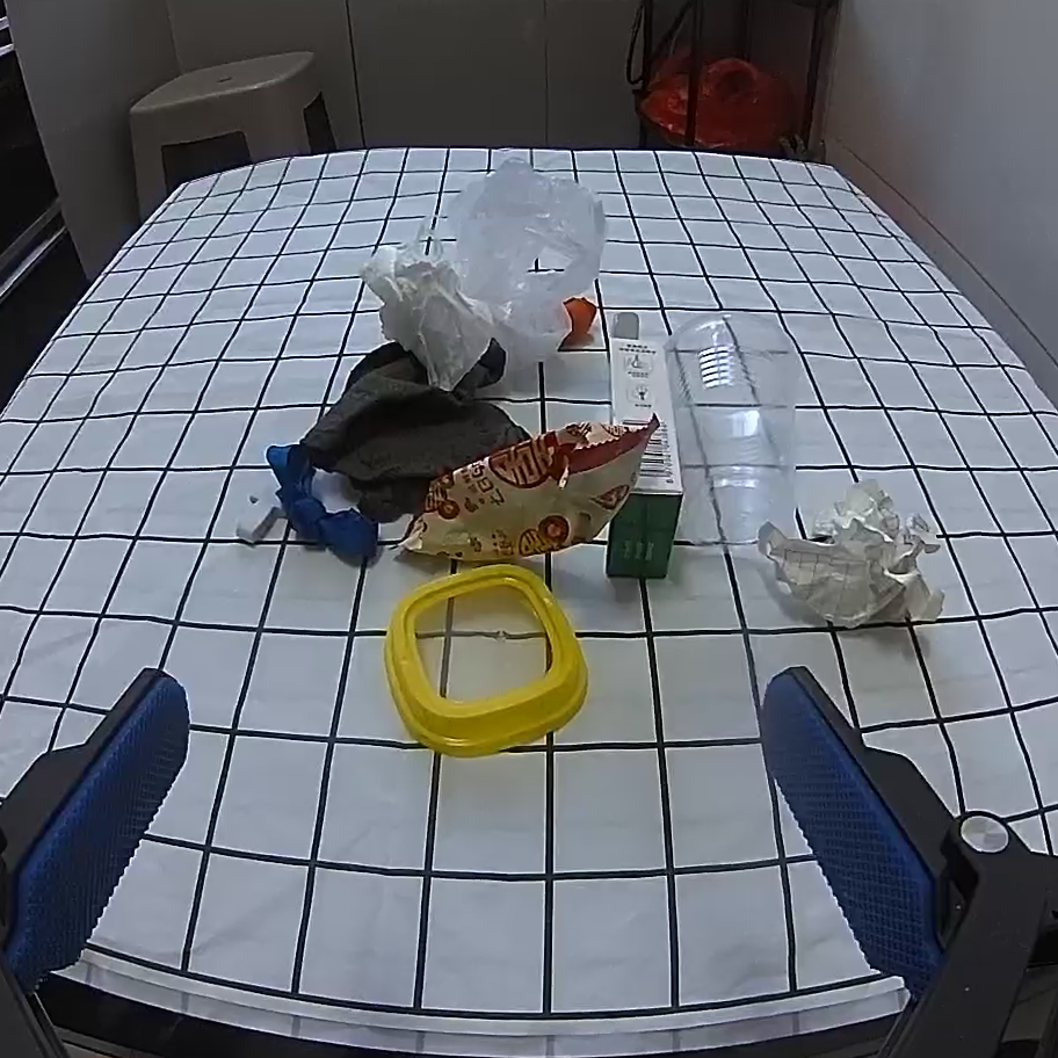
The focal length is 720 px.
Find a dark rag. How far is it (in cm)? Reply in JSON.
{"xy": [397, 429], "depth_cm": 32.3}
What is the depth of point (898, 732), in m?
0.225
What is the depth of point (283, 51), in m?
1.112
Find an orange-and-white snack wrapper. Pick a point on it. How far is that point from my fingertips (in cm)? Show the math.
Where the fingertips would meet: pixel (481, 692), depth ≈ 12.9 cm
Orange-and-white snack wrapper: pixel (551, 492), depth ≈ 25.1 cm
Forward = object depth − fingertip depth = 25.1 − 12.9 = 12.2 cm
Right of the fingertips ≈ 2.6 cm
Down from the fingertips ≈ -3.8 cm
Straight-line distance = √(forward² + right² + down²) = √(12.2² + 2.6² + (-3.8)²) = 13.0 cm
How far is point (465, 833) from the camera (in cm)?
21.7
